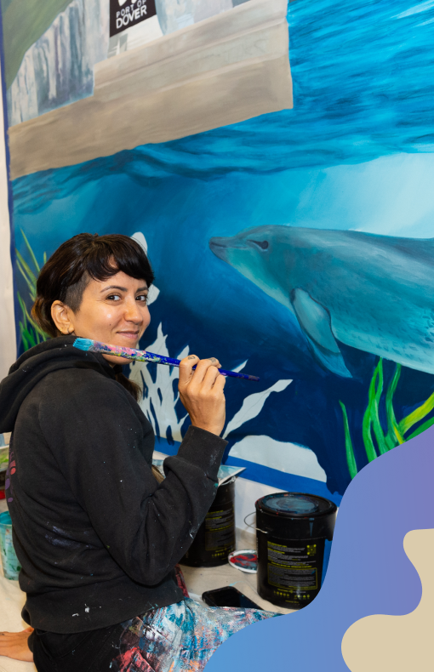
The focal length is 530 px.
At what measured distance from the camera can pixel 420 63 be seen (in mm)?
1061

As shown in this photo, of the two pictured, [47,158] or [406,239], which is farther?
[47,158]

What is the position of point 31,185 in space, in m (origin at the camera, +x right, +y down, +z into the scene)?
(-0.78, -0.64, 2.26)

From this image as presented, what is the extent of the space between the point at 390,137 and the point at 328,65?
0.79ft

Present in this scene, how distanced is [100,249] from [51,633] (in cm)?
65

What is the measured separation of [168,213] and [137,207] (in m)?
0.17

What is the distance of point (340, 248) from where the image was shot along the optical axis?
1.20 meters

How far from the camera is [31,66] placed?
7.30 ft

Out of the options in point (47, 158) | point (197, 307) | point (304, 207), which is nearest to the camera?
point (304, 207)

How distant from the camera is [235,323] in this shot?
4.76ft

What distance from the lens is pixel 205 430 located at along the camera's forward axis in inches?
34.0

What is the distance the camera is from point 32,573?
86 centimetres

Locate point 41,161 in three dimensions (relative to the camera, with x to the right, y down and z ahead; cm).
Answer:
(-72, -72, 220)

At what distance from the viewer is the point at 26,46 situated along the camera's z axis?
2234 mm

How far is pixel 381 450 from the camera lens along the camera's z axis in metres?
1.15

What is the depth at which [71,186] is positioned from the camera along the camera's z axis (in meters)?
2.04

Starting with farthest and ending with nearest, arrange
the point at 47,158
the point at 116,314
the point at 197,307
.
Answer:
the point at 47,158 > the point at 197,307 > the point at 116,314

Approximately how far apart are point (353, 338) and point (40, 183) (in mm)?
1586

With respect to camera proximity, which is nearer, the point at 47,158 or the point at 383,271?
the point at 383,271

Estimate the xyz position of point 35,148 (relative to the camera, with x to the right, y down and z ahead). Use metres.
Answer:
(-0.76, -0.78, 2.23)

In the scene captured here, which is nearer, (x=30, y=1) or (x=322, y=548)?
(x=322, y=548)

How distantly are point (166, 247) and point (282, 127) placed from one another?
1.74ft

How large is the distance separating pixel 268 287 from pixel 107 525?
2.55ft
